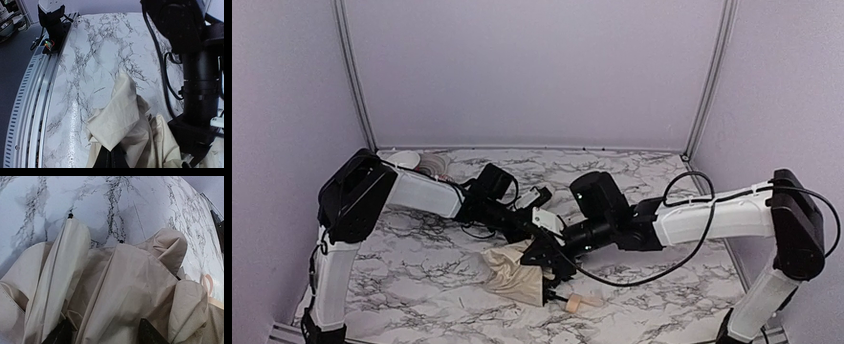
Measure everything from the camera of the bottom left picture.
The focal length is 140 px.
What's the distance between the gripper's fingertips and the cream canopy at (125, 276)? ~0.041 metres
